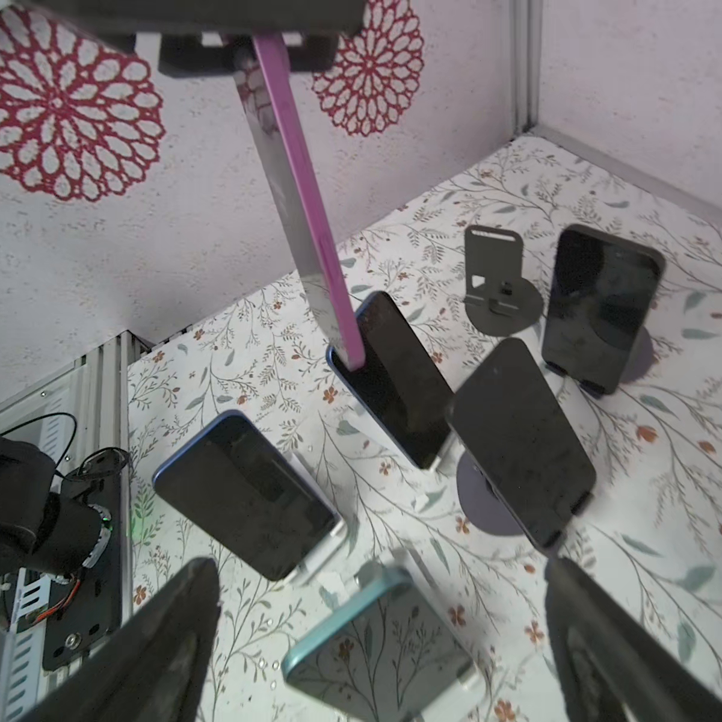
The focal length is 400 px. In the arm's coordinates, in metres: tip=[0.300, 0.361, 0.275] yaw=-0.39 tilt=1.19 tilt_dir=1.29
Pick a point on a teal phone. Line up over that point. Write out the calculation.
Teal phone: pixel (372, 650)
Spot straight below the gripper: (476, 669)
Error right in the picture ≈ -0.040 m
Error up in the picture ≈ 0.001 m
Picture right, in the arm's axes = (cos(yaw), sin(yaw)) = (cos(-0.39), sin(-0.39)) = (0.925, -0.380)
Picture up, in the arm's axes = (-sin(yaw), cos(yaw)) = (0.380, 0.925)
Move = error right * picture right + error up * picture up = -0.040 * (0.925, -0.380) + 0.001 * (0.380, 0.925) = (-0.037, 0.016) m
New position = tip + move = (0.300, 0.361) + (-0.037, 0.016) = (0.263, 0.377) m
Distance to move = sqrt((-0.037)^2 + 0.016^2) = 0.040 m
Lined up to begin with (within 0.02 m)? 0.040 >= 0.02, so no
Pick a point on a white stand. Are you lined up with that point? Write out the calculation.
White stand: pixel (465, 681)
Spot straight below the gripper: (476, 669)
Error right in the picture ≈ -0.007 m
Error up in the picture ≈ -0.006 m
Picture right, in the arm's axes = (cos(yaw), sin(yaw)) = (cos(-0.39), sin(-0.39)) = (0.925, -0.380)
Picture up, in the arm's axes = (-sin(yaw), cos(yaw)) = (0.380, 0.925)
Move = error right * picture right + error up * picture up = -0.007 * (0.925, -0.380) + (-0.006) * (0.380, 0.925) = (-0.009, -0.003) m
New position = tip + move = (0.300, 0.361) + (-0.009, -0.003) = (0.291, 0.358) m
Distance to move = sqrt((-0.009)^2 + (-0.003)^2) = 0.009 m
Lined up (within 0.02 m)? 0.009 < 0.02, so yes
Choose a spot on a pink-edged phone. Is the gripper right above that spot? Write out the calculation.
Pink-edged phone: pixel (291, 163)
Spot straight below the gripper: (476, 669)
Error right in the picture ≈ -0.018 m
Error up in the picture ≈ 0.115 m
Picture right, in the arm's axes = (cos(yaw), sin(yaw)) = (cos(-0.39), sin(-0.39)) = (0.925, -0.380)
Picture up, in the arm's axes = (-sin(yaw), cos(yaw)) = (0.380, 0.925)
Move = error right * picture right + error up * picture up = -0.018 * (0.925, -0.380) + 0.115 * (0.380, 0.925) = (0.027, 0.113) m
New position = tip + move = (0.300, 0.361) + (0.027, 0.113) = (0.327, 0.474) m
Distance to move = sqrt(0.027^2 + 0.113^2) = 0.116 m
Lined up (within 0.02 m)? 0.116 >= 0.02, so no
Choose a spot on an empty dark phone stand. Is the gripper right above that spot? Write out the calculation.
Empty dark phone stand: pixel (497, 281)
Spot straight below the gripper: (476, 669)
Error right in the picture ≈ 0.072 m
Error up in the picture ≈ 0.288 m
Picture right, in the arm's axes = (cos(yaw), sin(yaw)) = (cos(-0.39), sin(-0.39)) = (0.925, -0.380)
Picture up, in the arm's axes = (-sin(yaw), cos(yaw)) = (0.380, 0.925)
Move = error right * picture right + error up * picture up = 0.072 * (0.925, -0.380) + 0.288 * (0.380, 0.925) = (0.176, 0.239) m
New position = tip + move = (0.300, 0.361) + (0.176, 0.239) = (0.476, 0.600) m
Distance to move = sqrt(0.176^2 + 0.239^2) = 0.297 m
Lined up (within 0.02 m)? 0.297 >= 0.02, so no
